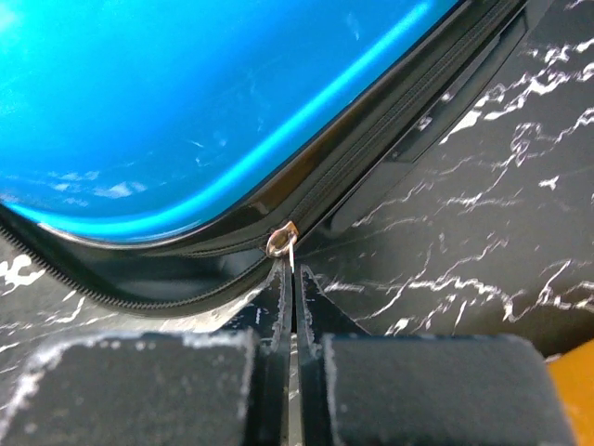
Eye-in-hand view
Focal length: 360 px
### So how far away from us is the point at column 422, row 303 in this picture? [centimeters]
26.5 centimeters or so.

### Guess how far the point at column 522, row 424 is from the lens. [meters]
About 0.029 meters from the camera.

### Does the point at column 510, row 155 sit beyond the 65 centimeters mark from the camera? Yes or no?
no

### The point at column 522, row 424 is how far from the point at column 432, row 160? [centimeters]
It's about 27.7 centimeters.

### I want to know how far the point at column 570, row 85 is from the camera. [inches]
Maybe 11.8 inches.

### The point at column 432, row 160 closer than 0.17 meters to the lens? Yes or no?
no

